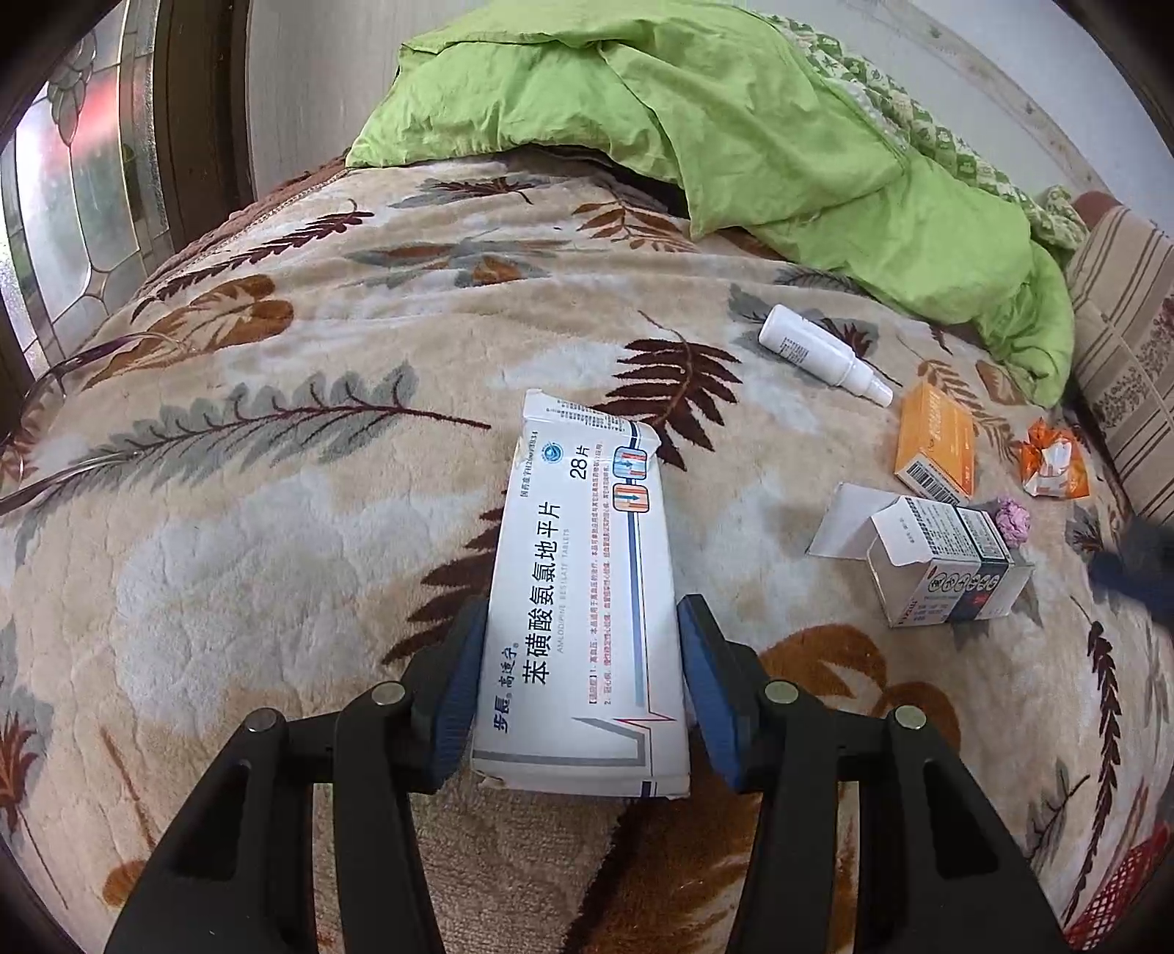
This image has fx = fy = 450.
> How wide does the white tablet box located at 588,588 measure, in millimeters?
50 millimetres
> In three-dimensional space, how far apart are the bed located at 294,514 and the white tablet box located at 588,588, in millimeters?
102 millimetres
